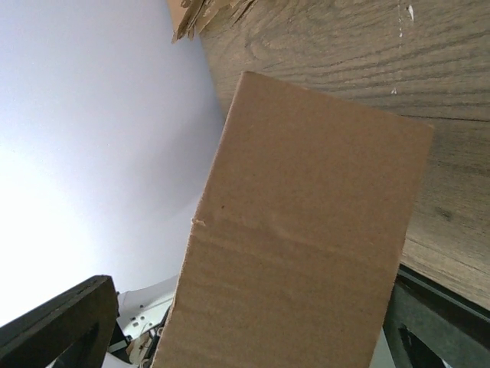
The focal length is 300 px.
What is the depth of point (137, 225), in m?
0.74
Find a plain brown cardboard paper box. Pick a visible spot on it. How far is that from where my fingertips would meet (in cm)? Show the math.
Where the fingertips would meet: pixel (248, 292), depth ≈ 9.5 cm
Plain brown cardboard paper box: pixel (300, 222), depth ≈ 9.0 cm
Forward = object depth - fingertip depth = 9.0 - 9.5 = -0.5 cm
Right of the fingertips ≈ 1.5 cm
Down from the fingertips ≈ -2.3 cm
Distance = sqrt(forward^2 + right^2 + down^2) = sqrt((-0.5)^2 + 1.5^2 + (-2.3)^2) = 2.8 cm
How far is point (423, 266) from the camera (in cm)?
31.9
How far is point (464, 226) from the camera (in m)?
0.26
